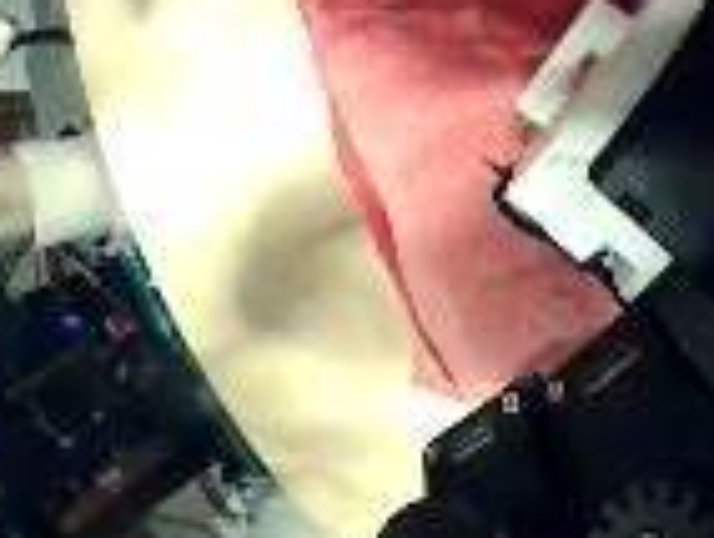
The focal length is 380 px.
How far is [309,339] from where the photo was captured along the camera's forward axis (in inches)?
11.25

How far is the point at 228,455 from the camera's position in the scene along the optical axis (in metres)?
0.485

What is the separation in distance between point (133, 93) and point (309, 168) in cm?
17.6

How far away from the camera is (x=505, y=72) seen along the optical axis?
0.146 meters

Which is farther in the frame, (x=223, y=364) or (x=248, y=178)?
(x=223, y=364)

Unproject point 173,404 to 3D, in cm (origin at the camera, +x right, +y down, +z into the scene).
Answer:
(-24.3, 19.0, 49.1)

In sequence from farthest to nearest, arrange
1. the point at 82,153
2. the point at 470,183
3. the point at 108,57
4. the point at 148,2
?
the point at 82,153 → the point at 108,57 → the point at 148,2 → the point at 470,183

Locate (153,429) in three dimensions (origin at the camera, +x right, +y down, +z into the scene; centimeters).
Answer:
(-31.0, 26.1, 55.2)

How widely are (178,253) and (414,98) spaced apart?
0.236 metres

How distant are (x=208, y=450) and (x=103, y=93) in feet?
1.495

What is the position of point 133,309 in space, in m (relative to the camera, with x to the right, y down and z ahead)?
(-0.274, 0.062, 0.447)

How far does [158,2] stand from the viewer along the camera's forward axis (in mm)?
225

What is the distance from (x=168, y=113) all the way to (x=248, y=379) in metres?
0.227

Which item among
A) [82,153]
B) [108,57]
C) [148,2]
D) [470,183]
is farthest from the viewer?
[82,153]

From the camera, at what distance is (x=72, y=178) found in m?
0.292

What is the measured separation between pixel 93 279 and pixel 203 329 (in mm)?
256

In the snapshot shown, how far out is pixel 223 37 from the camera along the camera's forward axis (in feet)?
0.710

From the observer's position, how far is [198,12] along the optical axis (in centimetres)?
21.6

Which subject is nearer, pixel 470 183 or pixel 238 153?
pixel 470 183

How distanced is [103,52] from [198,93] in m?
0.130

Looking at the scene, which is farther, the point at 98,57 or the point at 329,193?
the point at 98,57

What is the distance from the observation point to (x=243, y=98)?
0.749 feet

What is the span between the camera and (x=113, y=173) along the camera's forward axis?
0.306 m
